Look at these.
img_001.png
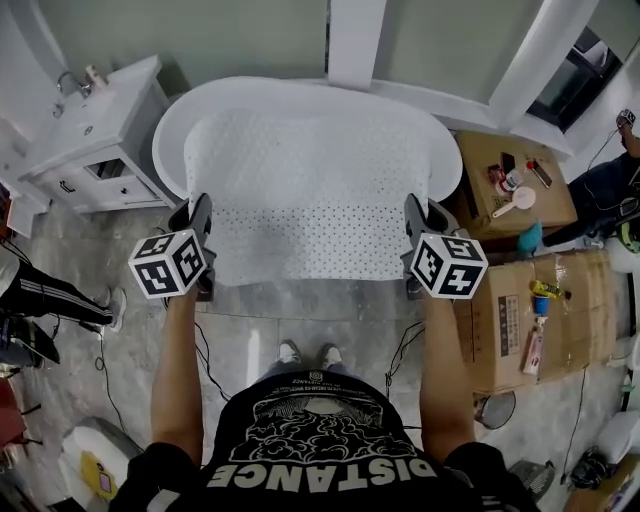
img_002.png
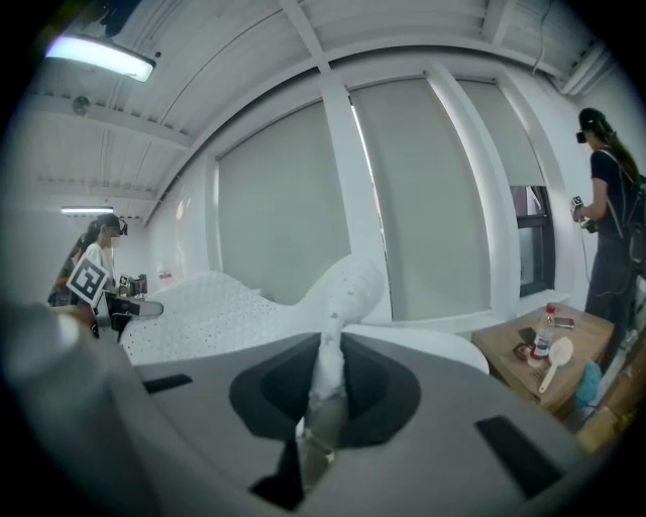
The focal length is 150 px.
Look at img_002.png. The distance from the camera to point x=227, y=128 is 1.33m.
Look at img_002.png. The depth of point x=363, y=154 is 0.94m.
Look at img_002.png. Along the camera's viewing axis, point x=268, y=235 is 1.37m out.
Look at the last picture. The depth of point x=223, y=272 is 1.63m.
